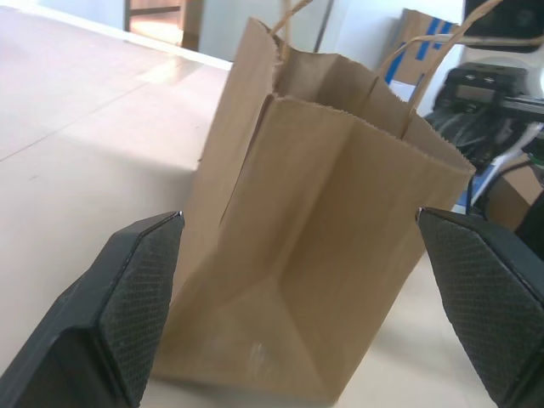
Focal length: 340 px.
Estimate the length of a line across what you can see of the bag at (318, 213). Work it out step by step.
True span ≈ 19.8 cm
Endpoints: (257, 389), (369, 70)
Span in pixels = sqrt((369 - 257)^2 + (389 - 70)^2) = 338 px
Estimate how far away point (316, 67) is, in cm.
23.6
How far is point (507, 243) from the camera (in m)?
0.070
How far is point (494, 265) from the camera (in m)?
0.067
